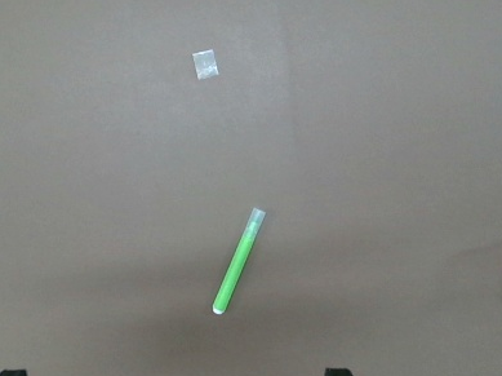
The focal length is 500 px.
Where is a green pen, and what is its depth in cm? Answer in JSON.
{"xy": [247, 242], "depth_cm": 57.6}
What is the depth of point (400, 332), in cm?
58.8
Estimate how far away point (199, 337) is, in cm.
59.6
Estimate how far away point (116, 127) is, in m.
0.577
